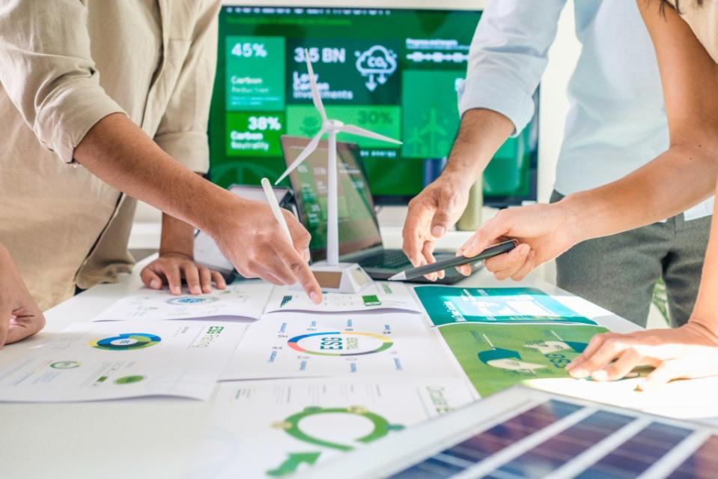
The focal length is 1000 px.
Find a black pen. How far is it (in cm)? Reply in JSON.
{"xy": [454, 261], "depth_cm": 131.0}
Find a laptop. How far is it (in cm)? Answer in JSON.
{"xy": [349, 211], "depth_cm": 179.2}
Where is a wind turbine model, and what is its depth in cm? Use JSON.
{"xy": [333, 267], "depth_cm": 148.2}
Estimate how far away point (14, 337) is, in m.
1.175
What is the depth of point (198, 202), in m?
1.208
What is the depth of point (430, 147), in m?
2.280
